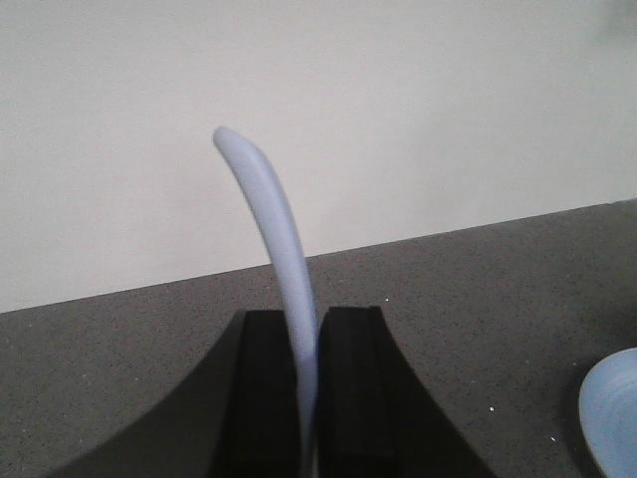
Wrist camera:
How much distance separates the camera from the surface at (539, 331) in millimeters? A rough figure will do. Approx. 569 millimetres.
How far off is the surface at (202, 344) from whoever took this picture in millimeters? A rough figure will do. Approx. 578 millimetres.
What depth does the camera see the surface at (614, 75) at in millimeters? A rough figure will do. Approx. 689 millimetres.
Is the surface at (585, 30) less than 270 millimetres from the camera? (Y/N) N.
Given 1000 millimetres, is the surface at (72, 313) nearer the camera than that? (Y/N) Y.
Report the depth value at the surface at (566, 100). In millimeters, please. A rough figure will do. Approx. 691 millimetres.
